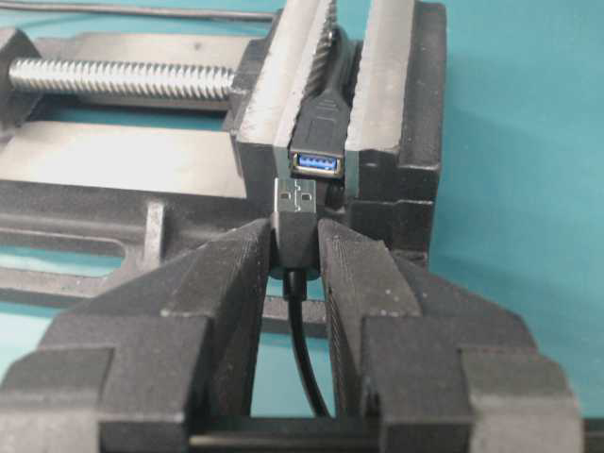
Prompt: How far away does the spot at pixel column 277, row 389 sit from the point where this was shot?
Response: about 7.8 in

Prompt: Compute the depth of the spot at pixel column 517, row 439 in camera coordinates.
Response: about 2.6 in

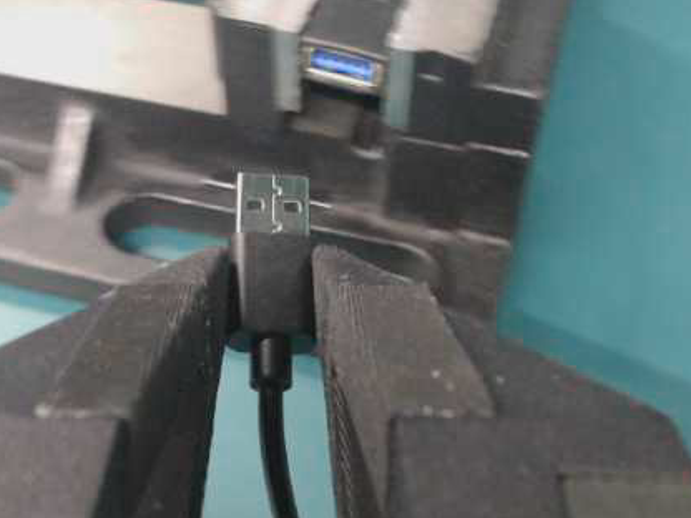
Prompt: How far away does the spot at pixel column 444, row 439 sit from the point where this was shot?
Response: about 3.4 in

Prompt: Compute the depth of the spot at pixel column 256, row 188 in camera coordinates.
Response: about 6.7 in

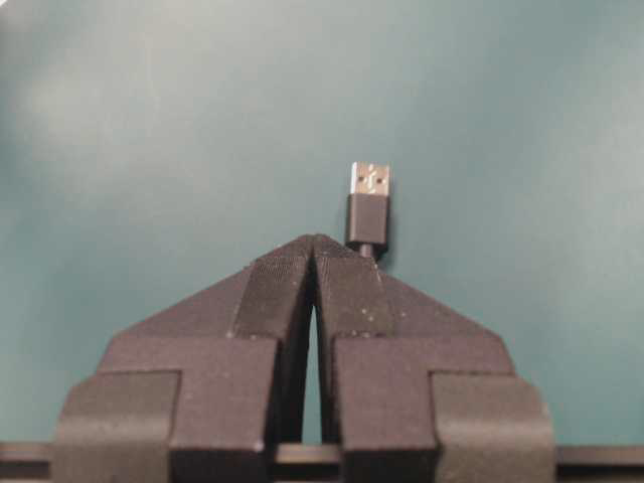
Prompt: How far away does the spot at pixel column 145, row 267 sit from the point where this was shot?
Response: about 7.4 in

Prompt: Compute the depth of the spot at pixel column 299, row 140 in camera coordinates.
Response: about 8.2 in

